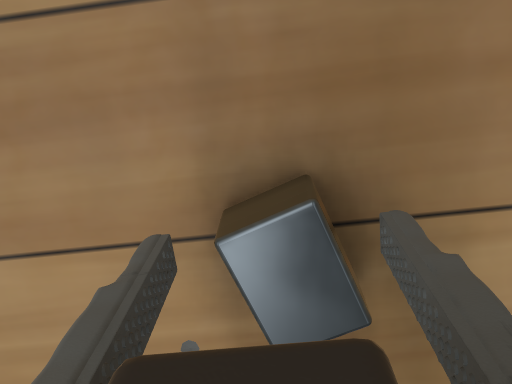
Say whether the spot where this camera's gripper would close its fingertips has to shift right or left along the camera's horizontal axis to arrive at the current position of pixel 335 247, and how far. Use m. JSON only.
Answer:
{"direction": "right", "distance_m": 0.027}

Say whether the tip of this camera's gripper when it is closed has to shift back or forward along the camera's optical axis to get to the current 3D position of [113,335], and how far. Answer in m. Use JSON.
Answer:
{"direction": "back", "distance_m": 0.059}

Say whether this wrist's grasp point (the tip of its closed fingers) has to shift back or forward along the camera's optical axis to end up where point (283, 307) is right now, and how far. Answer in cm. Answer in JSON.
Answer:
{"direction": "forward", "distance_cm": 2.8}

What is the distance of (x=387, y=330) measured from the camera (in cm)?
24.4

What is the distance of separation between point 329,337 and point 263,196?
0.242 ft

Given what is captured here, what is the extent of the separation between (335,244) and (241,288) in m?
0.047

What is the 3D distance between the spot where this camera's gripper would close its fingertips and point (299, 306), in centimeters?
4.4

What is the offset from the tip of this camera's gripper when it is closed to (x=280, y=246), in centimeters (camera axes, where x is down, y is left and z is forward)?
(0.4, -0.3, 1.8)

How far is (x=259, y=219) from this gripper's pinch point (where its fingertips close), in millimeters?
20

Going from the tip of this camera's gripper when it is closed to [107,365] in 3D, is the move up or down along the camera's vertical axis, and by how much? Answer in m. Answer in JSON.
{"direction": "down", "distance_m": 0.021}

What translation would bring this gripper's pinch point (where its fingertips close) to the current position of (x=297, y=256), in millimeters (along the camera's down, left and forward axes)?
(9, -11, 19)

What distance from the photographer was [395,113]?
0.204m

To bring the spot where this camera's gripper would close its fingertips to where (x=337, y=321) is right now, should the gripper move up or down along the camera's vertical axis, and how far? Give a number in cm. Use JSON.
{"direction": "down", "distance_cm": 4.0}

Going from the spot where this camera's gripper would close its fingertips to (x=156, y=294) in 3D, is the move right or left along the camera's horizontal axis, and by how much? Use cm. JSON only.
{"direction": "left", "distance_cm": 4.1}

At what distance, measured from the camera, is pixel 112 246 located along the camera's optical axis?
0.233 meters

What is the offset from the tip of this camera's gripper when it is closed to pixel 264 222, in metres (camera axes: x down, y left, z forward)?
(-0.007, 0.004, 0.015)

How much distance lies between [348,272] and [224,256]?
0.183ft

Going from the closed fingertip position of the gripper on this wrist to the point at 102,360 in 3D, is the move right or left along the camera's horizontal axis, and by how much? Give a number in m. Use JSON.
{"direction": "left", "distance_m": 0.044}

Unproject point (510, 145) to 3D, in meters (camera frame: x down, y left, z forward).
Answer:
(-0.023, -0.124, 0.207)

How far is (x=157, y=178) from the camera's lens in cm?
21.9
